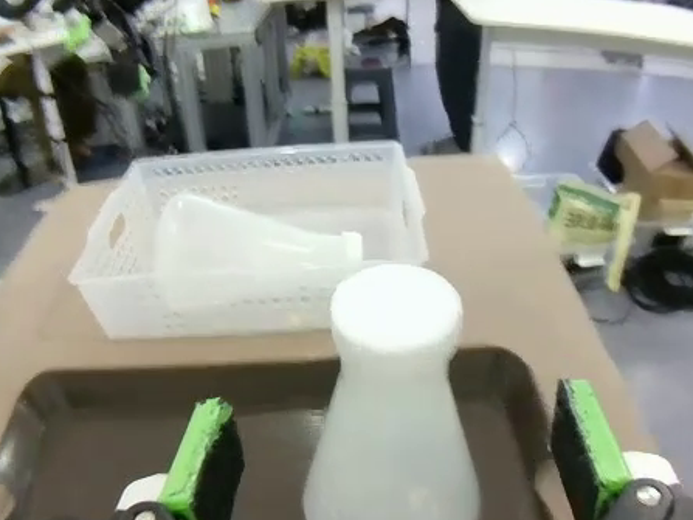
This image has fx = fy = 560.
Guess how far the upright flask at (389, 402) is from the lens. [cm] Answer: About 22.4 centimeters from the camera.
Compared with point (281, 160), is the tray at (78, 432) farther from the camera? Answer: no
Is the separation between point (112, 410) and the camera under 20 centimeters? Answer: no
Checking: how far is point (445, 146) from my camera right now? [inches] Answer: Roughly 102.7 inches.
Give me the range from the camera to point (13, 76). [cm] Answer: The camera is 212.0 centimeters from point (13, 76).
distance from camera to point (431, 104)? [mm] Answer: It's 3169 millimeters away.
